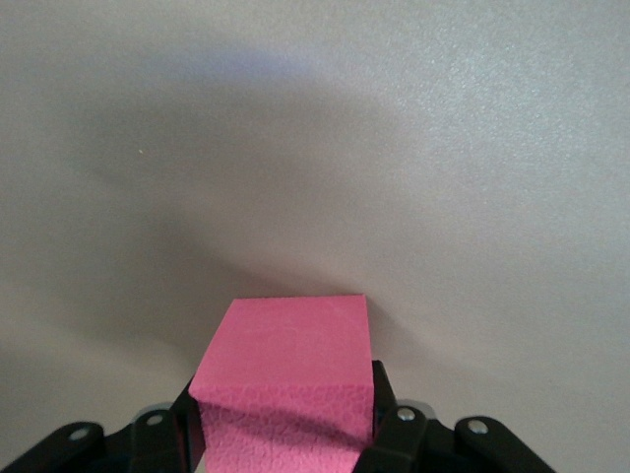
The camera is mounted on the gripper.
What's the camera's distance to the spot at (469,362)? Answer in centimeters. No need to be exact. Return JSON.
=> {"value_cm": 18}
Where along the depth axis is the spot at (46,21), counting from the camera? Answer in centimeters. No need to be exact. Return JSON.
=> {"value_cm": 14}
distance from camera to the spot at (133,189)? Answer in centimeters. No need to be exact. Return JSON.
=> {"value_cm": 16}
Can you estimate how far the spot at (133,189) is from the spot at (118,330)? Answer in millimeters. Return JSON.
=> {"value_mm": 74}
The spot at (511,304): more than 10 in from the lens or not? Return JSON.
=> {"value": false}
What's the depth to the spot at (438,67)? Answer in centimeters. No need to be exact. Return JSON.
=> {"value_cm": 14}
